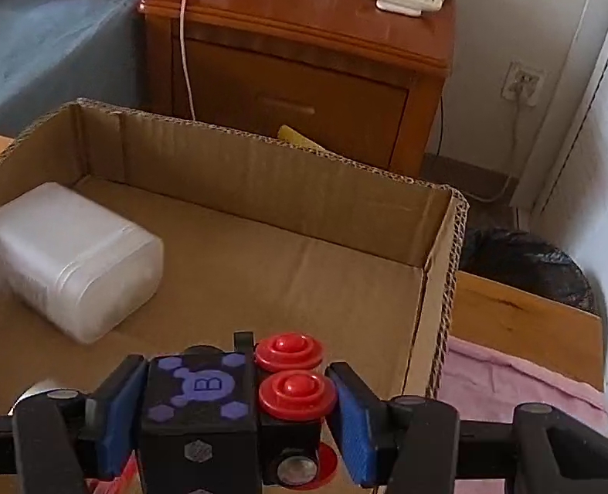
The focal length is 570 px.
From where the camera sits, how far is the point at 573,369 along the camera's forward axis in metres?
0.328

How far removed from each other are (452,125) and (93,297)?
3.693ft

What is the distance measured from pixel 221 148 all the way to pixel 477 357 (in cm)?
19.5

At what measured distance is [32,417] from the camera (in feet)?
0.271

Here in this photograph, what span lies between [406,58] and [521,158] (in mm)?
618

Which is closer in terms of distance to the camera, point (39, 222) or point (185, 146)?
point (39, 222)

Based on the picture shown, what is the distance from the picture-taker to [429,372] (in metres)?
0.226

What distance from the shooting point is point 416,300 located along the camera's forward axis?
33.3 centimetres

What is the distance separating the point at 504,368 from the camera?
0.319 meters

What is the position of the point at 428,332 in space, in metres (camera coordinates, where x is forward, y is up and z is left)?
(0.272, -0.041, -0.060)

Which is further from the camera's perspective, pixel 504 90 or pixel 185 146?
pixel 504 90

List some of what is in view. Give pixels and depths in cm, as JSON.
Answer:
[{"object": "black cube toy", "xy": [200, 431], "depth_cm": 11.2}]

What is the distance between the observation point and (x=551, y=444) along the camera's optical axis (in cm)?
8.4

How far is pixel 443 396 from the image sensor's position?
302mm

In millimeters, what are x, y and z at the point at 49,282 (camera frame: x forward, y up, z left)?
(255, -17, 120)

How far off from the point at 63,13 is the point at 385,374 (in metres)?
0.763

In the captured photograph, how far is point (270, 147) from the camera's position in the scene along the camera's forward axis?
327 mm

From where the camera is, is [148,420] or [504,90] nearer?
[148,420]
